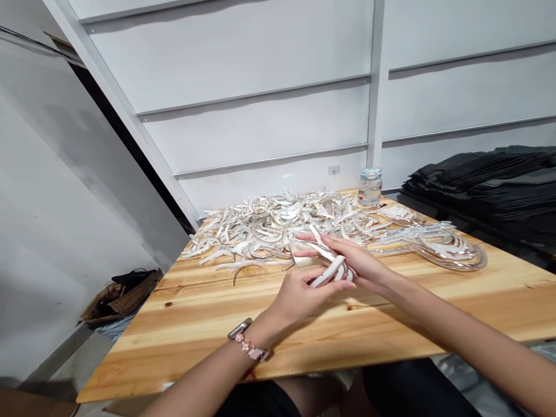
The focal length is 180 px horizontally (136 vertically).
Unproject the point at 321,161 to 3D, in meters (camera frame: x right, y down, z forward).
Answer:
(0.194, -0.283, 0.817)

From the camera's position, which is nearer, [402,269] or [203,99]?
[402,269]

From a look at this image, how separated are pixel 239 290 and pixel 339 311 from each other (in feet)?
0.673

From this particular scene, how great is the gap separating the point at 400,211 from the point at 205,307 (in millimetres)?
644

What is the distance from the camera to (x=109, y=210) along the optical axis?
1.047 metres

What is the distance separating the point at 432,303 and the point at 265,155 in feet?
2.452

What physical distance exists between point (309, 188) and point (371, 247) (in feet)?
1.635

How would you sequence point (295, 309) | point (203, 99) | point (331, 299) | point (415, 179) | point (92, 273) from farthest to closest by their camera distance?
point (92, 273)
point (415, 179)
point (203, 99)
point (331, 299)
point (295, 309)

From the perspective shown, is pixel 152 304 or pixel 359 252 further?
pixel 152 304

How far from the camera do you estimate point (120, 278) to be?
3.990 ft

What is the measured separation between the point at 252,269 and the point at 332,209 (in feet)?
1.216

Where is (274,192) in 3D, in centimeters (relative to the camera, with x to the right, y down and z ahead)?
(-1.5, -10.2, 89.0)

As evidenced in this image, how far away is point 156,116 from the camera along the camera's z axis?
2.228 feet

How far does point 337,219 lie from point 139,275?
1429 millimetres

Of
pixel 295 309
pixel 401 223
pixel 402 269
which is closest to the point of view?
pixel 295 309

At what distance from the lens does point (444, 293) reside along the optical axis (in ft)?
1.030

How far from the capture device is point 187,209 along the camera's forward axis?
881mm

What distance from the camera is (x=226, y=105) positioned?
26.34 inches

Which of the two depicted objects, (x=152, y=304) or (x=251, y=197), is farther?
(x=251, y=197)

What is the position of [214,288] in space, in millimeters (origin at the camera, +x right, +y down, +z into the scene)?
(-143, 240, 410)

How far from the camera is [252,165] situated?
812mm

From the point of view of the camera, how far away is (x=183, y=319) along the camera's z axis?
0.347m

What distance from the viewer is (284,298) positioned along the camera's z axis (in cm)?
25.0
